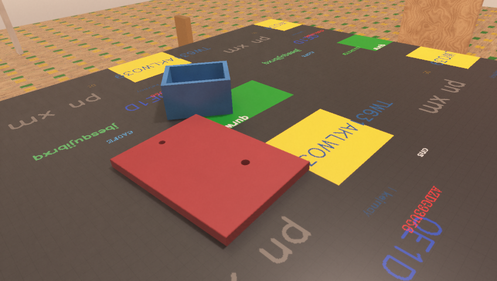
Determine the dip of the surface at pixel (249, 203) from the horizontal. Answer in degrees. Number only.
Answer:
0
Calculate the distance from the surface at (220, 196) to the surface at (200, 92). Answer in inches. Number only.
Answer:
6.8
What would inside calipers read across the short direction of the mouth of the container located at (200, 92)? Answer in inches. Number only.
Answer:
2.3
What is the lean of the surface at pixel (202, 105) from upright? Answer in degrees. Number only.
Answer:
0
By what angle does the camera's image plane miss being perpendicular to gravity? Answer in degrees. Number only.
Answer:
57
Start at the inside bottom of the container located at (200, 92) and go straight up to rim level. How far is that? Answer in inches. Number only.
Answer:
1.7
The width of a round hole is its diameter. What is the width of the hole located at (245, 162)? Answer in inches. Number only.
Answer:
0.4
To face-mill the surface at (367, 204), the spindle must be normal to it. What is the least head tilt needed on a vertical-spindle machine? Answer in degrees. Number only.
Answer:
0
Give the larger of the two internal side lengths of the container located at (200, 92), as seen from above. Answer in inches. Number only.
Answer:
2.9
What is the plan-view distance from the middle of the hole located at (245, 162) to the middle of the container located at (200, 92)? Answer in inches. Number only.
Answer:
6.5
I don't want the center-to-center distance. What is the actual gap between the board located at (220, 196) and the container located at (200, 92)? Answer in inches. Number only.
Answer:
0.4
